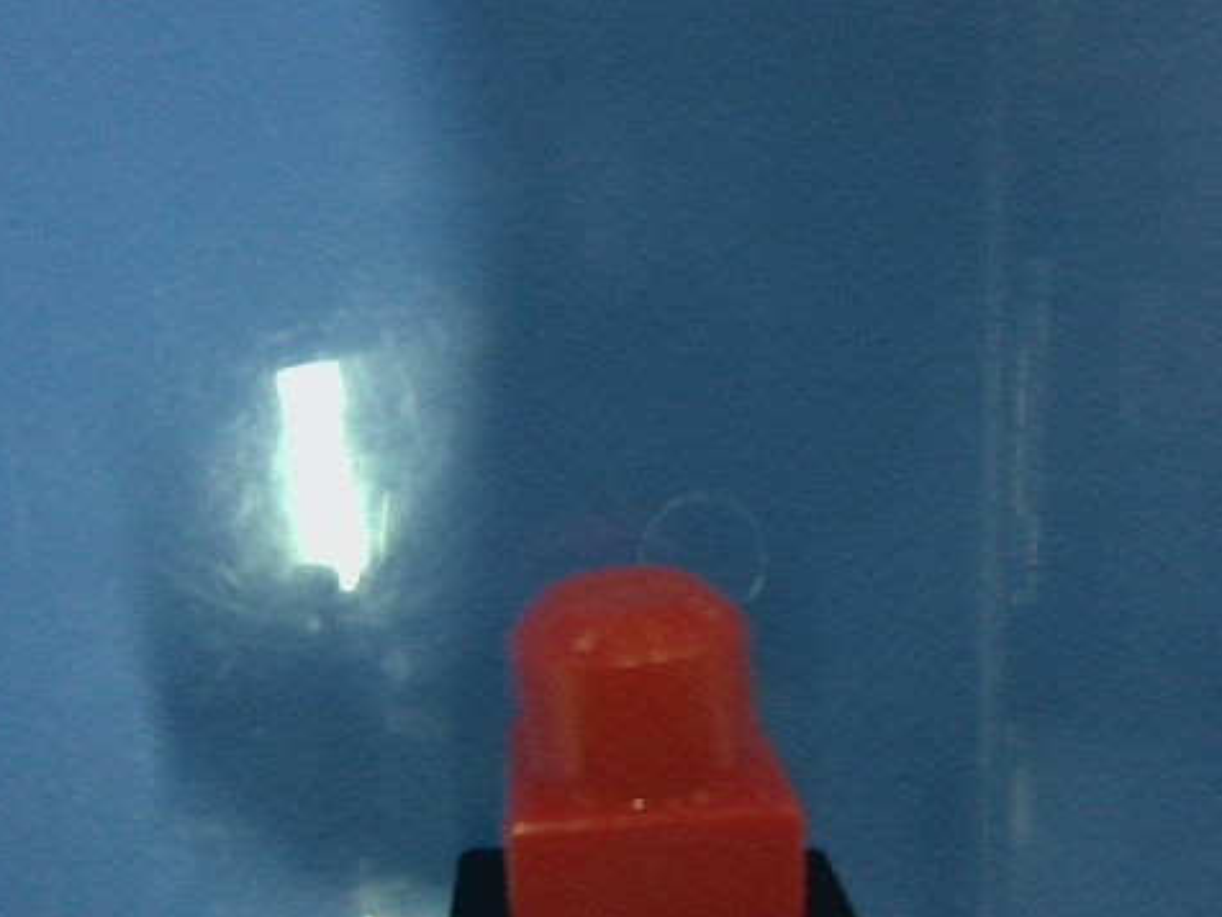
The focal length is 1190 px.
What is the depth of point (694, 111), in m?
0.139
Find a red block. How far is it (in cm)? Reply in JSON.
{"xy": [655, 843], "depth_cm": 11.9}
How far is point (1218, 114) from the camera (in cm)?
14.3
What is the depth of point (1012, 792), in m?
0.161
